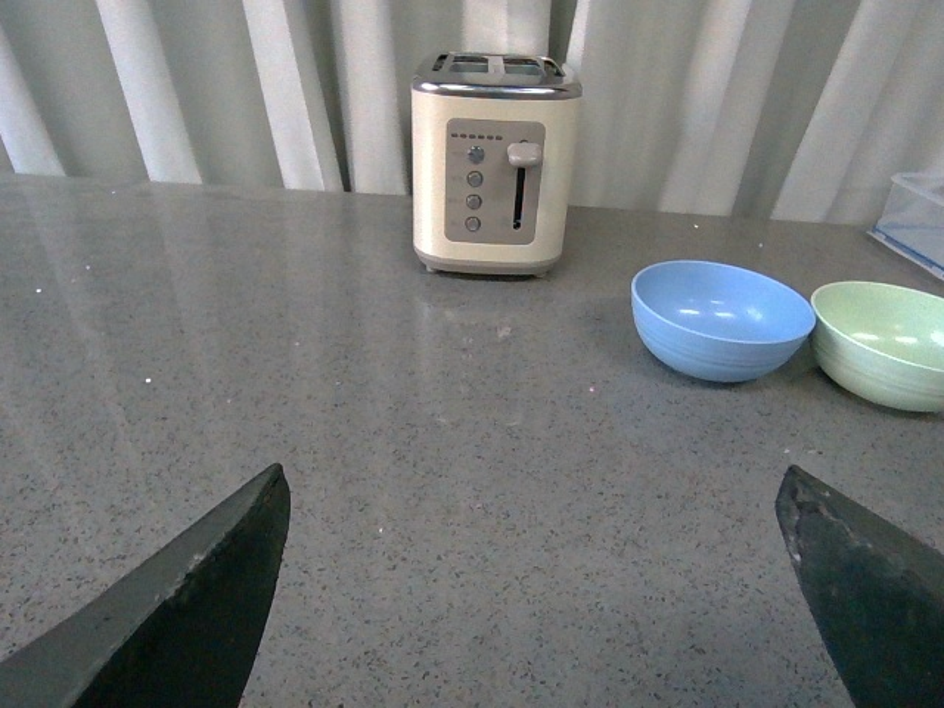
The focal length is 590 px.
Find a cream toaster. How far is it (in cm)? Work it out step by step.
Position in the image: (493, 114)
Opposite edges: (413, 163), (571, 163)
Size in pixels = 571 - 413 = 158 px
True size: about 14.2 cm
Depth = focal length * true size / size in pixels = 590 * 14.2 / 158 = 53.0 cm
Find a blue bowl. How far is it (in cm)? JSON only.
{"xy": [716, 320], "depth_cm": 50.6}
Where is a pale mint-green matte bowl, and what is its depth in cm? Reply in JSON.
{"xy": [896, 372], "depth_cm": 39.5}
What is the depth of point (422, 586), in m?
0.291
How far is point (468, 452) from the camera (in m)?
0.374
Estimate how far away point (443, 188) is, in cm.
53.0
